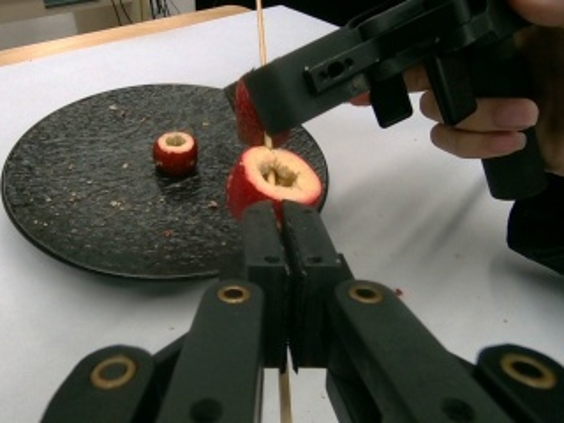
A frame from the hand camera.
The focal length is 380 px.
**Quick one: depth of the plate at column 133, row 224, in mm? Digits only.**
224

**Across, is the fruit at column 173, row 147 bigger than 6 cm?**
No

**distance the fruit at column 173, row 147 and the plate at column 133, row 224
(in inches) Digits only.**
2.5

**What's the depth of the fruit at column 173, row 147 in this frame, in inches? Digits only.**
10.1

